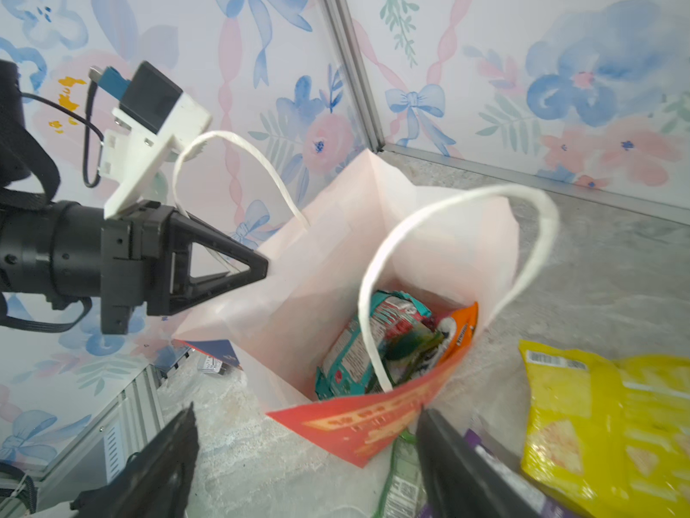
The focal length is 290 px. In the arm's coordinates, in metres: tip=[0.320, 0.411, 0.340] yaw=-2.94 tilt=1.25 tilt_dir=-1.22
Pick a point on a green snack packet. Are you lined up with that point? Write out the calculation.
Green snack packet: pixel (403, 497)
Where the gripper would land if it went straight down: (433, 507)
Gap right in the image ~ -0.026 m
Gap up in the image ~ 0.008 m
Image right, in the arm's axes = (cos(yaw), sin(yaw)) = (cos(-2.94), sin(-2.94)) = (-0.980, -0.200)
Image up, in the arm's axes = (-sin(yaw), cos(yaw)) = (0.200, -0.980)
Move = gap right * image right + gap up * image up = -0.026 * (-0.980, -0.200) + 0.008 * (0.200, -0.980) = (0.027, -0.003) m
New position = tip + move = (0.320, 0.411) + (0.027, -0.003) = (0.347, 0.408) m
Distance to move = sqrt(0.027**2 + (-0.003)**2) = 0.027 m
Lined up (within 0.02 m)? 0.027 >= 0.02, so no
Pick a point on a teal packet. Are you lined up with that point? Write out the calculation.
Teal packet: pixel (346, 376)
Where the gripper would land if it went straight down: (433, 507)
Gap right in the image ~ -0.047 m
Gap up in the image ~ 0.097 m
Image right, in the arm's axes = (cos(yaw), sin(yaw)) = (cos(-2.94), sin(-2.94)) = (-0.980, -0.200)
Image up, in the arm's axes = (-sin(yaw), cos(yaw)) = (0.200, -0.980)
Move = gap right * image right + gap up * image up = -0.047 * (-0.980, -0.200) + 0.097 * (0.200, -0.980) = (0.065, -0.086) m
New position = tip + move = (0.320, 0.411) + (0.065, -0.086) = (0.385, 0.325) m
Distance to move = sqrt(0.065**2 + (-0.086)**2) = 0.108 m
Lined up (within 0.02 m)? 0.108 >= 0.02, so no
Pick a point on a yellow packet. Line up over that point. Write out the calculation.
Yellow packet: pixel (616, 448)
Where the gripper would land if it went straight down: (433, 507)
Gap right in the image ~ 0.171 m
Gap up in the image ~ 0.030 m
Image right, in the arm's axes = (cos(yaw), sin(yaw)) = (cos(-2.94), sin(-2.94)) = (-0.980, -0.200)
Image up, in the arm's axes = (-sin(yaw), cos(yaw)) = (0.200, -0.980)
Move = gap right * image right + gap up * image up = 0.171 * (-0.980, -0.200) + 0.030 * (0.200, -0.980) = (-0.162, -0.064) m
New position = tip + move = (0.320, 0.411) + (-0.162, -0.064) = (0.158, 0.347) m
Distance to move = sqrt((-0.162)**2 + (-0.064)**2) = 0.174 m
Lined up already (within 0.02 m)? 0.174 >= 0.02, so no
